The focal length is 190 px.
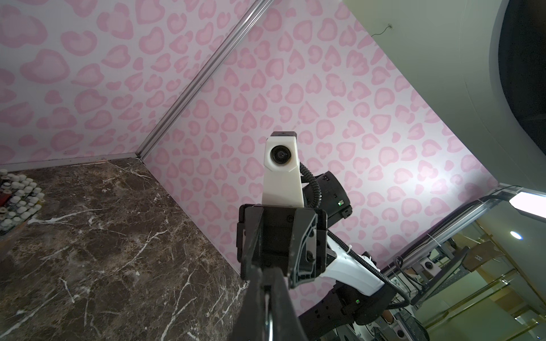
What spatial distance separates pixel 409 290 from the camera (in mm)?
598

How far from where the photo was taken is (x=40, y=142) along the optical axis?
1.534ft

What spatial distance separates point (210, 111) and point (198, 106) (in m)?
0.05

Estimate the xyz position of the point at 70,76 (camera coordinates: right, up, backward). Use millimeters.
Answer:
(-423, 192, -414)

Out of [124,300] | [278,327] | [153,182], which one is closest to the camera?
[278,327]

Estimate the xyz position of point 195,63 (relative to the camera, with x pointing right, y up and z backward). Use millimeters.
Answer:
(-249, 353, -676)

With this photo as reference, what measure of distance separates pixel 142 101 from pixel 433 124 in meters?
1.01

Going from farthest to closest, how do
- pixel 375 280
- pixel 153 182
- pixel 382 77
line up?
pixel 153 182 > pixel 382 77 > pixel 375 280

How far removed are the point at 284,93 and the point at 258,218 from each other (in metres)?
0.63

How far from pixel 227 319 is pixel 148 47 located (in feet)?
2.54

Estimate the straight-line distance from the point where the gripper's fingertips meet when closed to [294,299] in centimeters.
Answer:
91.0

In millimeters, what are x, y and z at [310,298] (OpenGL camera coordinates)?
(198, -526, -839)

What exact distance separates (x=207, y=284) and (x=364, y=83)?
857mm

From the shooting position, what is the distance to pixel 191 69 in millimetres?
684

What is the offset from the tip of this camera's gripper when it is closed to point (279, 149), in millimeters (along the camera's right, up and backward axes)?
(16, 72, -118)

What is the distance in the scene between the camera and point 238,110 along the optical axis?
2.511 ft

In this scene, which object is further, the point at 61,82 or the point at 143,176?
the point at 143,176

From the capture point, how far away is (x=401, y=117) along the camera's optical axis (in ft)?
2.30

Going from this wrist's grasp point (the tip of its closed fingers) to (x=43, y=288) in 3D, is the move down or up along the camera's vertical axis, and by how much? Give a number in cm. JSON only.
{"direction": "down", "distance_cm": 15.3}

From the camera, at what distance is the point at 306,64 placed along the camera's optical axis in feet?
2.32

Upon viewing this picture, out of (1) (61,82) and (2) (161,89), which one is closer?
(1) (61,82)

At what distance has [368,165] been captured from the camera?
73.8 centimetres

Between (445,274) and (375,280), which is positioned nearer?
(375,280)

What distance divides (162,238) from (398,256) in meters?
0.86

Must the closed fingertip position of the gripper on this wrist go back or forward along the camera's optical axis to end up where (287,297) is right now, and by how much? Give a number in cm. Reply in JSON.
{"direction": "back", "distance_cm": 2.0}

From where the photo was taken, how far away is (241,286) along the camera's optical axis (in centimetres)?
74.9

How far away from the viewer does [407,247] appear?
0.75 m
